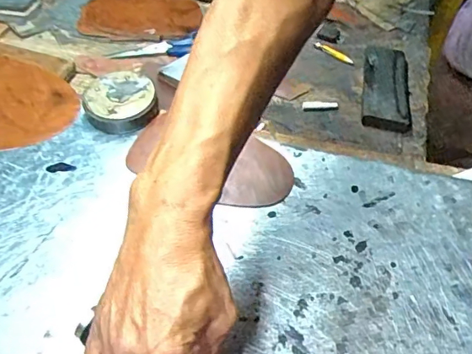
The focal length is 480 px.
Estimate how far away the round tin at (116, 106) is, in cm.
51.8
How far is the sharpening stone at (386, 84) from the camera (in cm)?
60.0
